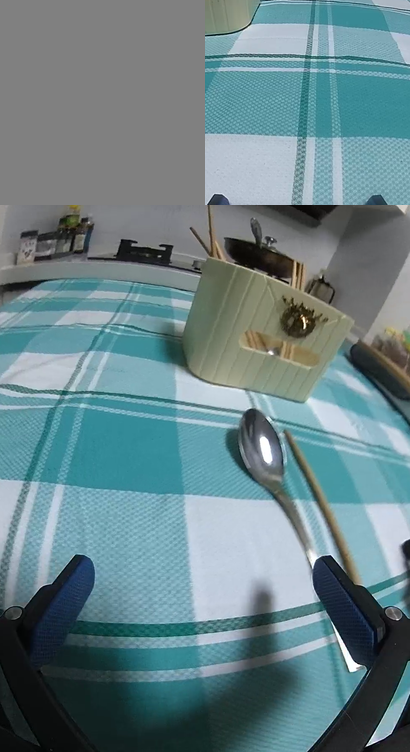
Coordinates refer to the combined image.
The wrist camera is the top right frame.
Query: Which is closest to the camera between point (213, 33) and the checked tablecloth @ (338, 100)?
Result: checked tablecloth @ (338, 100)
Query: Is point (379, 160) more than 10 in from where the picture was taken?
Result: No
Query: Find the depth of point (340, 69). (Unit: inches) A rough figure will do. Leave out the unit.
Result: 8
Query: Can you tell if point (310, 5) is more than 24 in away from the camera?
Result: No
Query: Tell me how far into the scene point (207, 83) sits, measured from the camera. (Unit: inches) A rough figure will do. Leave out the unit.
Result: 7
